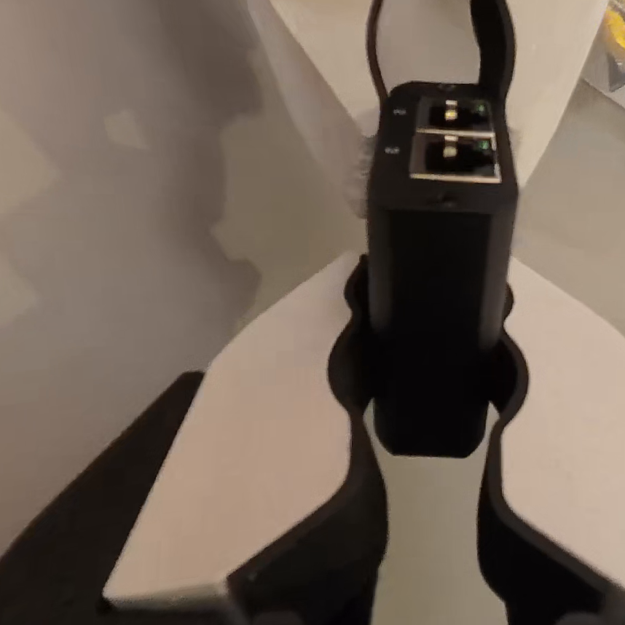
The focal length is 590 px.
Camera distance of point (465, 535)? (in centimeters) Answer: 21.4 centimeters
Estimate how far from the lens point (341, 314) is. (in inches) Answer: 4.2 inches
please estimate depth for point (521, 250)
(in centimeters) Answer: 27.1 centimeters
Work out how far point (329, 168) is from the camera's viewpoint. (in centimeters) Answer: 11.9 centimeters
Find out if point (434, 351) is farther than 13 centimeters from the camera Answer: nope
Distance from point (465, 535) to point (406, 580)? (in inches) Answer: 1.2 inches
